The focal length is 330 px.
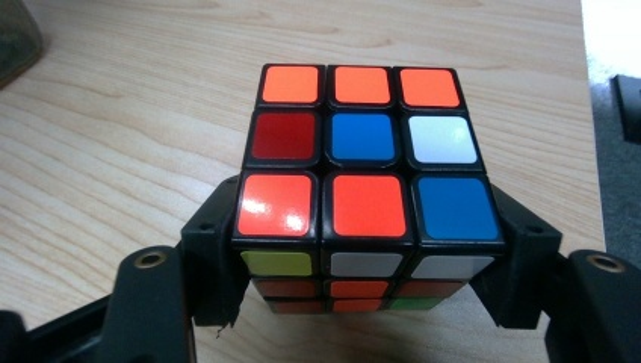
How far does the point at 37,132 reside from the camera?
0.513 ft

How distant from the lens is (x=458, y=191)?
0.066m

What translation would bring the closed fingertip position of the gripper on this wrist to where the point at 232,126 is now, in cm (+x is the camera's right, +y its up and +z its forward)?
(-5.1, 3.3, 4.5)

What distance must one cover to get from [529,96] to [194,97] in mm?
172

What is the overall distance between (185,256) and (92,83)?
0.527ft

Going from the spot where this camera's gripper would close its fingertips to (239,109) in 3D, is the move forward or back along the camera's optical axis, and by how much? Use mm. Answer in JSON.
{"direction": "forward", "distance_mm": 51}

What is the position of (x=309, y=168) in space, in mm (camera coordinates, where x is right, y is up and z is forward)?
(-2, 3, 69)

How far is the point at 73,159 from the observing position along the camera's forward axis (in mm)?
147

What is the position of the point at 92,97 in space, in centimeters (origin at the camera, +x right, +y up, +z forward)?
(-11.8, 4.3, 16.9)

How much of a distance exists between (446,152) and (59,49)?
22.9 cm

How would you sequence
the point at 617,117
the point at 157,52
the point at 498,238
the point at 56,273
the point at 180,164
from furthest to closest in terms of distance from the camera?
the point at 617,117
the point at 157,52
the point at 180,164
the point at 56,273
the point at 498,238

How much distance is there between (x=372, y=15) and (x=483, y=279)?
0.186 meters

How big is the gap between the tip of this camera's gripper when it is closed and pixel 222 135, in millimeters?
74

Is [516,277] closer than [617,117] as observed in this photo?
Yes

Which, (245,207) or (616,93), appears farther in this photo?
(616,93)

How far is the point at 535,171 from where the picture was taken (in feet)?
0.465

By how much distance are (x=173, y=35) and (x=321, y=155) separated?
177 mm

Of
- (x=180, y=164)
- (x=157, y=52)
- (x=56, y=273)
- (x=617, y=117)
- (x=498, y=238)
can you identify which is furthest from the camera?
(x=617, y=117)

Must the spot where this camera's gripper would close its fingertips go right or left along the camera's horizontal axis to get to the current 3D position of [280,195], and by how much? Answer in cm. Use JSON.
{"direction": "left", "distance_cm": 1.7}

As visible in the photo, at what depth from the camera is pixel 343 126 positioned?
0.243 ft

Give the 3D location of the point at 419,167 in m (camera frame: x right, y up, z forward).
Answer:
(0.021, 0.003, 0.068)

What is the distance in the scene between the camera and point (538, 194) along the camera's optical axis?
135 millimetres

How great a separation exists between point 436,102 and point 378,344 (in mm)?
76

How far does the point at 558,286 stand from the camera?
0.061 m

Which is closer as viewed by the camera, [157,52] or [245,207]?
[245,207]

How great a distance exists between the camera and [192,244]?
0.063m

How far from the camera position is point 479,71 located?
178 mm
